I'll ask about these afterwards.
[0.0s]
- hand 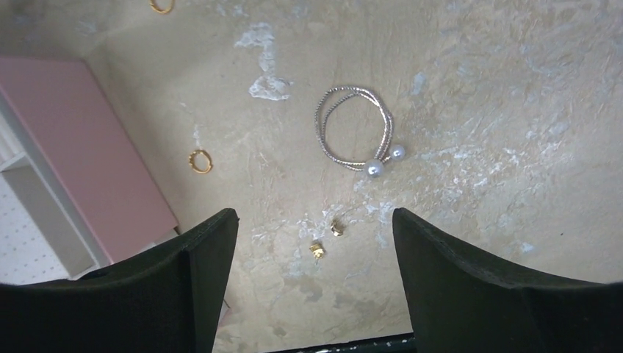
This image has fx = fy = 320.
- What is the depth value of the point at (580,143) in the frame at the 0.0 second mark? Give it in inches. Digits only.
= 8.3
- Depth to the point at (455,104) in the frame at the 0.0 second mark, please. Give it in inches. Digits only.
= 8.8
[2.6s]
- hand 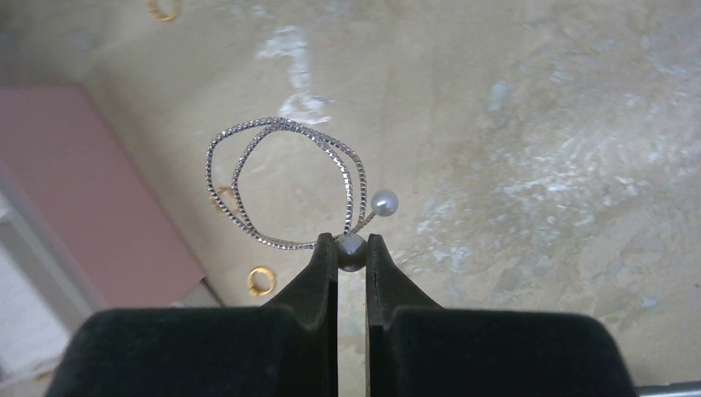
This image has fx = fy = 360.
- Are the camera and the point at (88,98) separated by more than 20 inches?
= No
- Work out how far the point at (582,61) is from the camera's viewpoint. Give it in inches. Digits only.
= 6.9
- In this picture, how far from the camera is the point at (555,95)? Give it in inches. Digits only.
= 7.2
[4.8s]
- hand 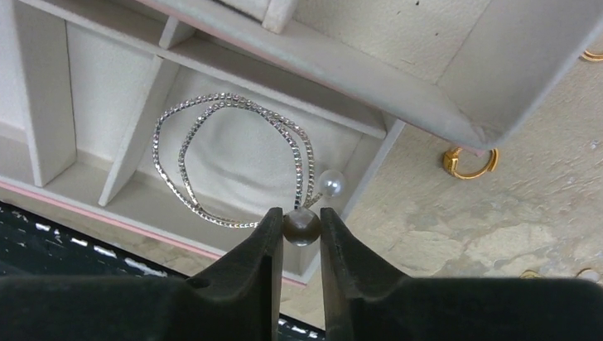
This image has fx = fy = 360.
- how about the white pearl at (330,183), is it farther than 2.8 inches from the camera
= Yes
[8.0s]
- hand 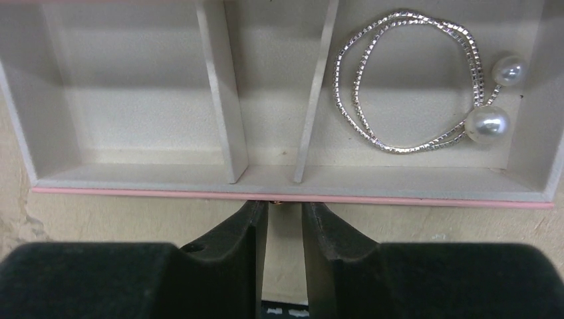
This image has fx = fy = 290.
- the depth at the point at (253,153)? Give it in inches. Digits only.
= 5.8
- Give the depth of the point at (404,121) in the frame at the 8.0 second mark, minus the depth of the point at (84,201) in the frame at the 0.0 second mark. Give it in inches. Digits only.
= -3.9
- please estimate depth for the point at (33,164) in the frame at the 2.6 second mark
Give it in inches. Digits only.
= 8.5
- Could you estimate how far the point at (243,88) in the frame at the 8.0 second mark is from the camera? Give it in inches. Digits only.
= 5.5
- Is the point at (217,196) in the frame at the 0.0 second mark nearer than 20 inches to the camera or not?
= Yes
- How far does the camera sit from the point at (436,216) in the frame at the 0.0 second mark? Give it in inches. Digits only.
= 9.8
